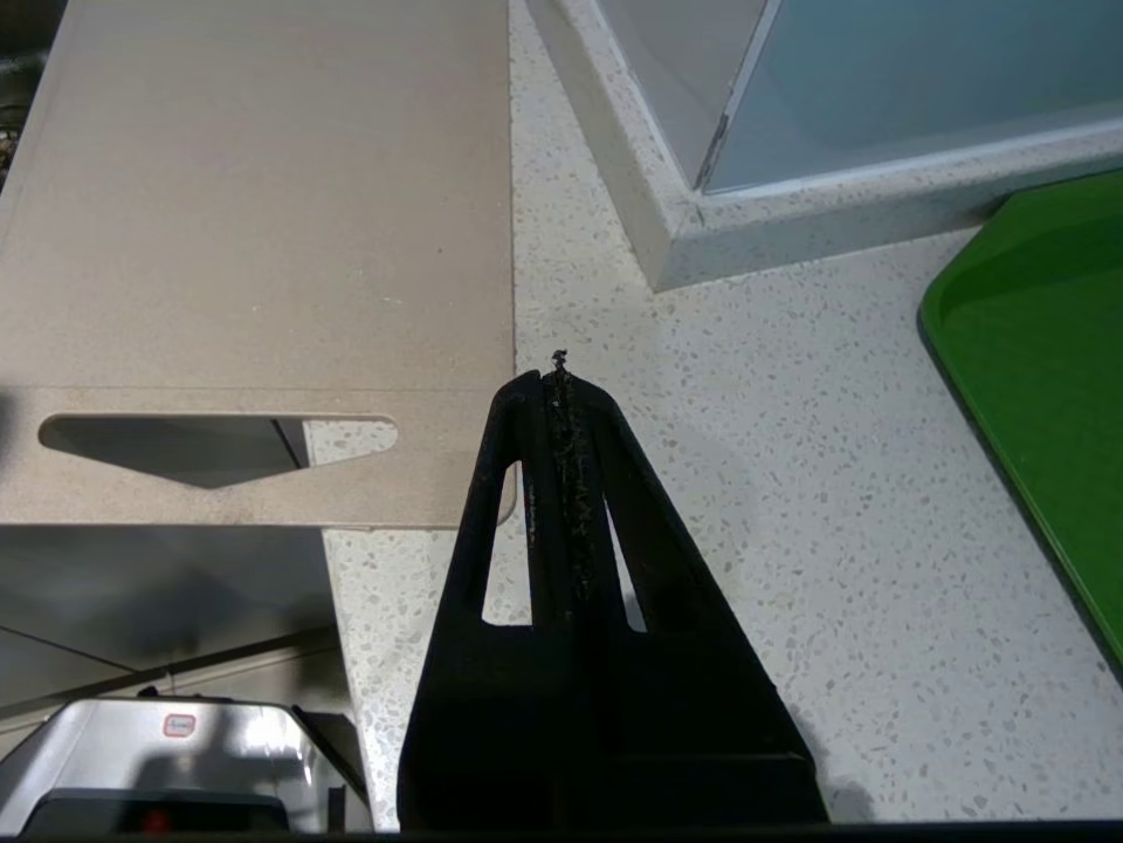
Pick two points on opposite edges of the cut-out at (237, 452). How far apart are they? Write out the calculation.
Real size ≈ 13.4 cm
Edges: (63, 452), (374, 452)
Size in the image = 374 − 63 = 311 px
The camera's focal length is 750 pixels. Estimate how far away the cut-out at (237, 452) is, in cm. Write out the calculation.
Depth = focal length × real size / size in the image = 750 × 13.4 / 311 = 32.3 cm
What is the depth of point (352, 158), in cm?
36.7
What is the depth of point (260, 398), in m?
0.32
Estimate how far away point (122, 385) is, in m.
0.32
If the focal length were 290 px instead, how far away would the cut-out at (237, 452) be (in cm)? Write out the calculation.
Depth = focal length × real size / size in the image = 290 × 13.4 / 311 = 12.5 cm
